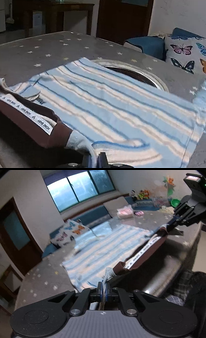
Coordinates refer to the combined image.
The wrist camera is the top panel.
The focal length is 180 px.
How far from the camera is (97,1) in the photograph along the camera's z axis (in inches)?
101.62

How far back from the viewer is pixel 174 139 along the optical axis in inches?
11.69

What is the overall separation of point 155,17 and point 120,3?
68.6 centimetres

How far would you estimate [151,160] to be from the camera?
25.1cm

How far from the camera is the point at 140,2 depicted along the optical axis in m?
2.47

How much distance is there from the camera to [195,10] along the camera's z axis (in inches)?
69.71

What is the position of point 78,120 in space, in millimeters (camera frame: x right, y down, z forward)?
(-45, 65, 317)

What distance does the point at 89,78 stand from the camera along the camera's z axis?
485mm

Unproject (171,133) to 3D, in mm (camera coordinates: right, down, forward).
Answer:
(132, 89, 312)

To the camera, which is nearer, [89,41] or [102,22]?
[89,41]

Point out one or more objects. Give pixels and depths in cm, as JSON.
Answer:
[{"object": "striped shirt", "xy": [118, 113], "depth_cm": 35.6}, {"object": "brown collar", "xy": [36, 120], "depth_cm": 18.5}, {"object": "desk", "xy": [36, 53], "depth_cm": 64.1}]

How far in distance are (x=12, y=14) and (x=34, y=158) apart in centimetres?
490.4

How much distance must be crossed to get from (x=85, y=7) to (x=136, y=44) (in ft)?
4.79

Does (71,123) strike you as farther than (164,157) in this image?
Yes

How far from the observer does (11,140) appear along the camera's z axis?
0.26 metres

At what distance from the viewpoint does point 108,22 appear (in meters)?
2.74

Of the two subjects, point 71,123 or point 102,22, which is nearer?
point 71,123
